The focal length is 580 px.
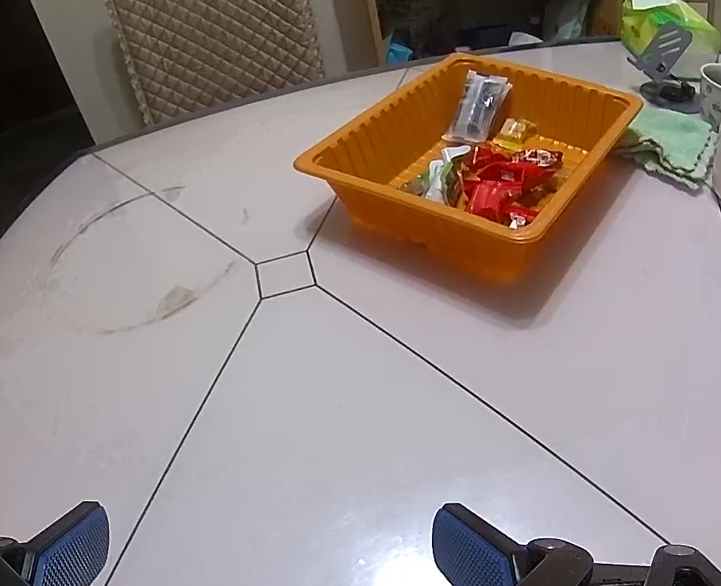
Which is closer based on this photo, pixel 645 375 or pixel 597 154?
pixel 645 375

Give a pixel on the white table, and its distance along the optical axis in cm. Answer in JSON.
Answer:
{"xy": [352, 416], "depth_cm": 37.6}

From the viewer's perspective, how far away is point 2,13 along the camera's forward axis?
7.861 feet

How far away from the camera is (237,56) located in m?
1.249

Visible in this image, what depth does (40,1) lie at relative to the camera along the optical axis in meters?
1.230

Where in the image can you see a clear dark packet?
(483, 102)

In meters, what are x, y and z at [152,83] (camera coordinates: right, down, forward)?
(-0.452, -0.488, 1.237)

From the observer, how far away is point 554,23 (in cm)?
132.6

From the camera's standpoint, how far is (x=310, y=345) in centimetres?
42.5

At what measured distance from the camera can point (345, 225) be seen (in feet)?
1.713

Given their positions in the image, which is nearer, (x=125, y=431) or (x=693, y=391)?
(x=693, y=391)

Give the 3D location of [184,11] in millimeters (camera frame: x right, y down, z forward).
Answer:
(-359, -630, 1163)

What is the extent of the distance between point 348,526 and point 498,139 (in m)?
0.419

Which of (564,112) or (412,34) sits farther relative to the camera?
(412,34)

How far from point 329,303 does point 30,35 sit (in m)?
2.944

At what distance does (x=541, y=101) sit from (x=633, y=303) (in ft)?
0.837

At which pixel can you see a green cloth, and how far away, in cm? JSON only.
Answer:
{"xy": [666, 138], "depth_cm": 52.6}

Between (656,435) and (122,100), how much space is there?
155.3 cm

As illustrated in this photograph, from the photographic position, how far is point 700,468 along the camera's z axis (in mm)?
314

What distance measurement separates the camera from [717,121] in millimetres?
545

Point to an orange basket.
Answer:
[352, 178]
